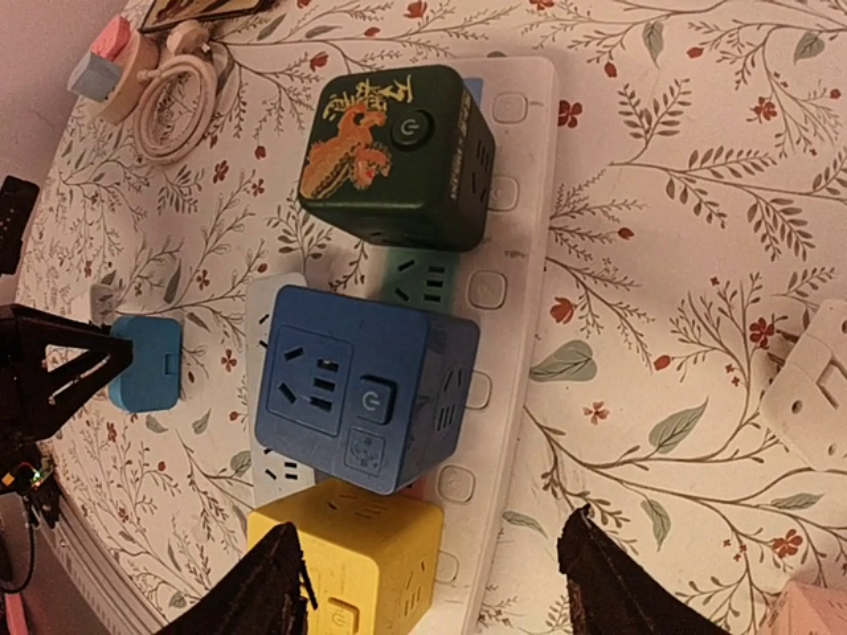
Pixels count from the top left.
Prompt: After the dark blue cube socket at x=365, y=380 and the power strip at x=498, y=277 trade places, the power strip ends up on which side of where it started in the image, left or right?
A) left B) right
Response: A)

Prompt: Counting sideways only, which of the dark blue cube socket or the power strip sits farther from the left side of the frame?
A) the dark blue cube socket B) the power strip
Response: B)

